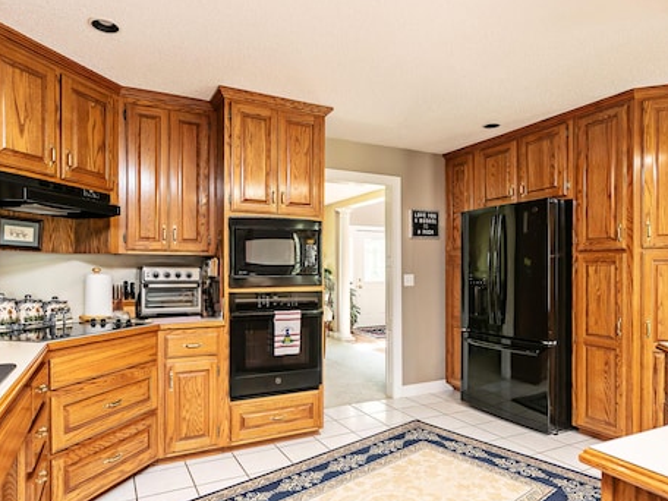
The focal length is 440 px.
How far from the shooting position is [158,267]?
3171 millimetres

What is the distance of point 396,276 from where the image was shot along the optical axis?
4075 millimetres

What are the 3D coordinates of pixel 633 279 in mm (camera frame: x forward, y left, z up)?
(2816, -1931, -189)

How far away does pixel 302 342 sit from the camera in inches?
120

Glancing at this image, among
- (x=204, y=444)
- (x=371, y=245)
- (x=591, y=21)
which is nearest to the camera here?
(x=591, y=21)

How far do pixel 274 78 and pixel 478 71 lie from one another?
1.20 m

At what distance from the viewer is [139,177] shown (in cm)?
290

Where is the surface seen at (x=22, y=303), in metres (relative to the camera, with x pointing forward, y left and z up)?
(2.49, 1.76, -0.31)

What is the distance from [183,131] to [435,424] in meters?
2.81

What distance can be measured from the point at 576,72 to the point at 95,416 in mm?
3260

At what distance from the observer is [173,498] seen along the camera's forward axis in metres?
2.22

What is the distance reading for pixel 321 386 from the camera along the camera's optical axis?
3.12m

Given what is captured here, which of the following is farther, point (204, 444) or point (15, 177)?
point (204, 444)

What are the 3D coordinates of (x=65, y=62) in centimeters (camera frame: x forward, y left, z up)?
(246, 146, 102)

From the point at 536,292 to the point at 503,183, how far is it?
1069mm

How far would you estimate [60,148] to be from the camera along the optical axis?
2.44 metres

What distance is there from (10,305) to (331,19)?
2.24 meters

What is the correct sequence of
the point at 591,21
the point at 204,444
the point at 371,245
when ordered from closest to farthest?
the point at 591,21, the point at 204,444, the point at 371,245

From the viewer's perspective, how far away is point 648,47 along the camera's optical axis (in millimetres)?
2329

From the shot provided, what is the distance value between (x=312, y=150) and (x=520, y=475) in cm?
243

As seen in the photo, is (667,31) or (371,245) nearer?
(667,31)

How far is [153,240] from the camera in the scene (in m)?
2.93
